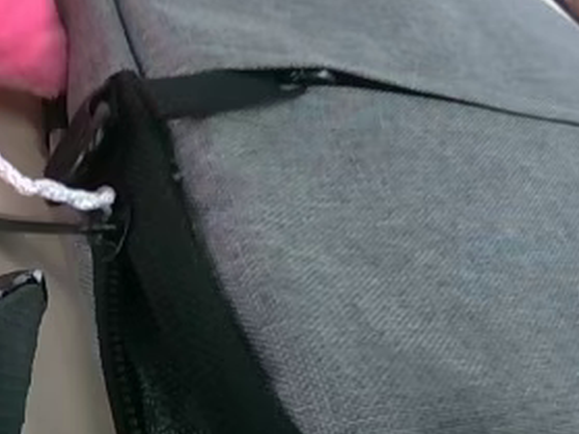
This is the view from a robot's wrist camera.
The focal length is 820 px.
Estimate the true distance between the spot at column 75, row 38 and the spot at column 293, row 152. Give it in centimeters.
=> 5.0 cm
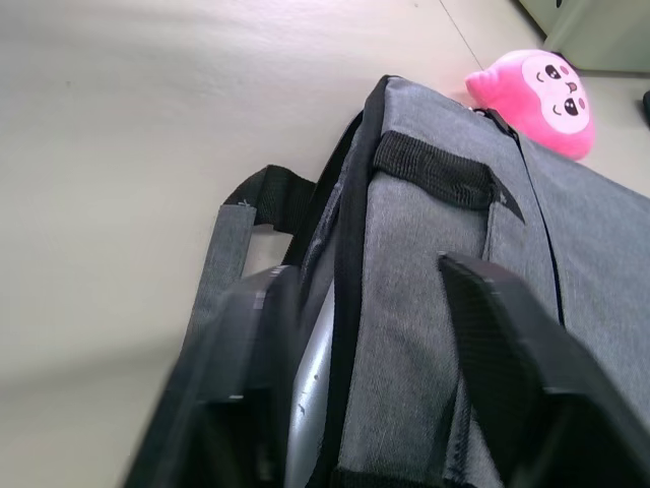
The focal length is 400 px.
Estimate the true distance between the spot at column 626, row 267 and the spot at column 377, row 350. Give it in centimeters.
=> 15.3 cm
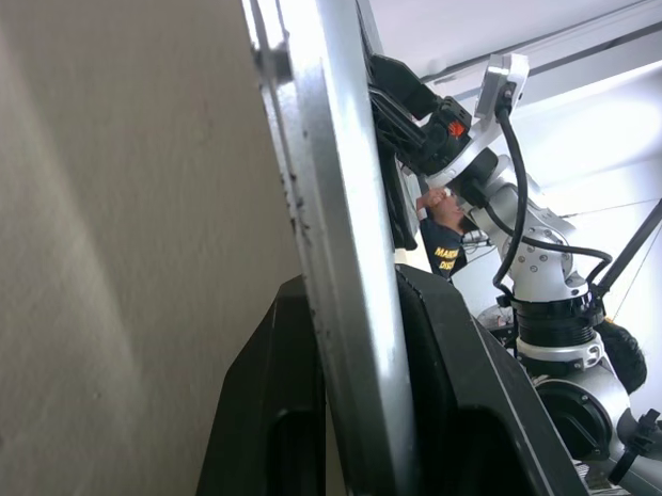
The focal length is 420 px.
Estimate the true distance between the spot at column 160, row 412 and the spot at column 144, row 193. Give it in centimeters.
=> 5.3 cm
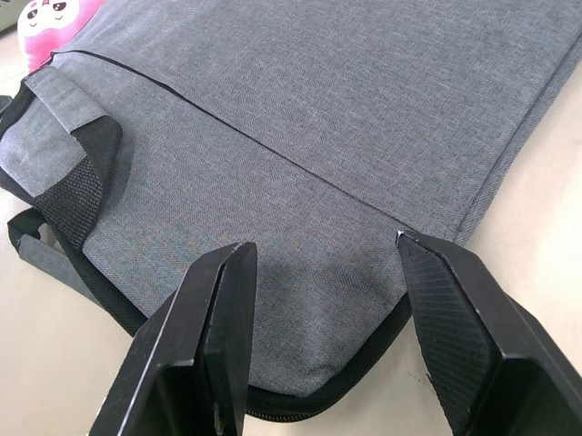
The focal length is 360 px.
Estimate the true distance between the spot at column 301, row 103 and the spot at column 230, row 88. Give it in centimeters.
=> 3.6 cm
